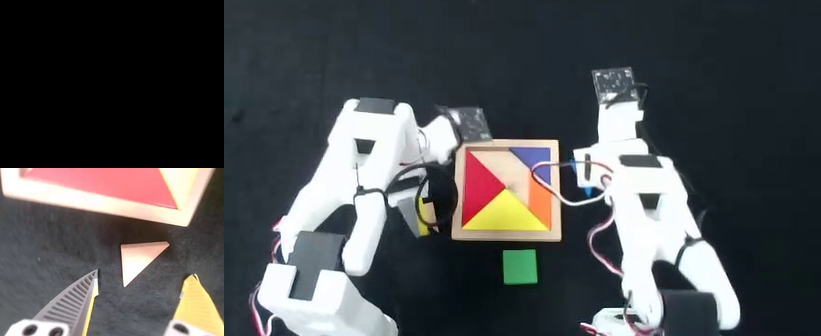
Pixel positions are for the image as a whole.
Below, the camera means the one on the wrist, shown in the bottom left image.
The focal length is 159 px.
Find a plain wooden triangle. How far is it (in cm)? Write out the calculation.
Position in the image: (138, 257)
Edges: (126, 244), (147, 265)
Apparent size = √((147 − 126)² + (265 − 244)²) = 30 px
Real size ≈ 2.5 cm
Depth = focal length × real size ÷ apparent size = 159 × 2.5 ÷ 30 = 13.2 cm
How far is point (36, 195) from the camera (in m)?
0.104
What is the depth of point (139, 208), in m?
0.107
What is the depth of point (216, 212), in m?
0.112
